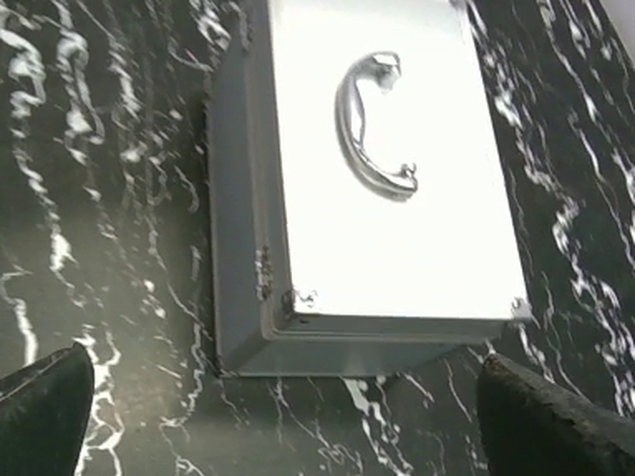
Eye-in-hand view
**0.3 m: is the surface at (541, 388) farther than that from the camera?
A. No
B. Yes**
A

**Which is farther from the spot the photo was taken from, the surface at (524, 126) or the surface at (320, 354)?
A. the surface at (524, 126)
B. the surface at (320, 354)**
A

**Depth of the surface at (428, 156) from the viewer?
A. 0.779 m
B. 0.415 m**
B

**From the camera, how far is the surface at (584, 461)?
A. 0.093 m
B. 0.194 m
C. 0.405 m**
A

